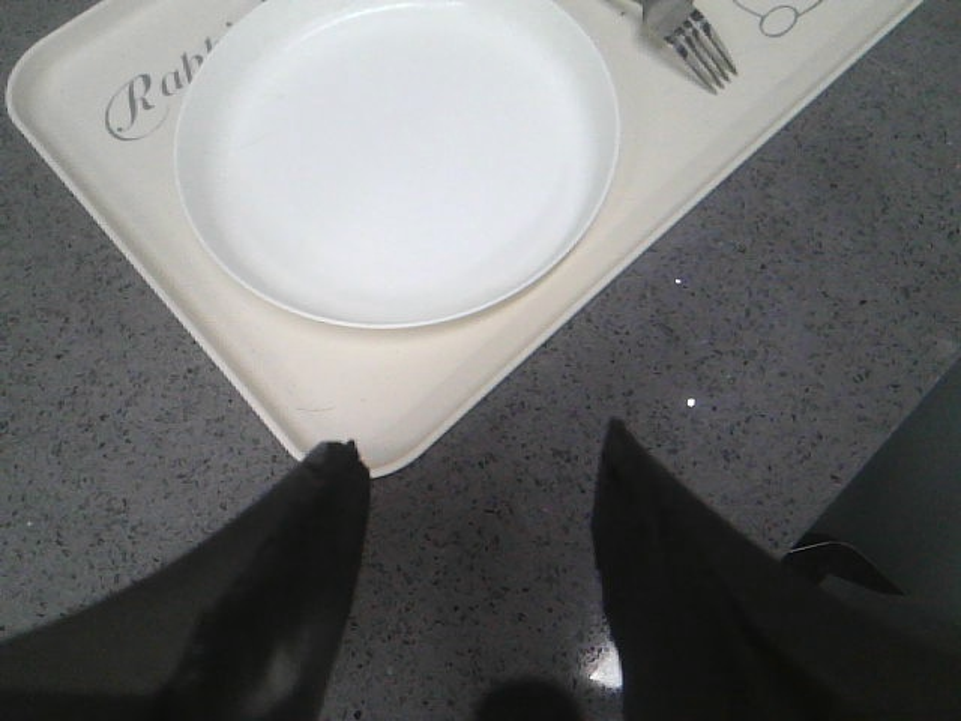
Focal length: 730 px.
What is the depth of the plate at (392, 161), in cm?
30.0
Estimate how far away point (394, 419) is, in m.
0.279
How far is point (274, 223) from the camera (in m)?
0.312
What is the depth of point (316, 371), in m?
0.287
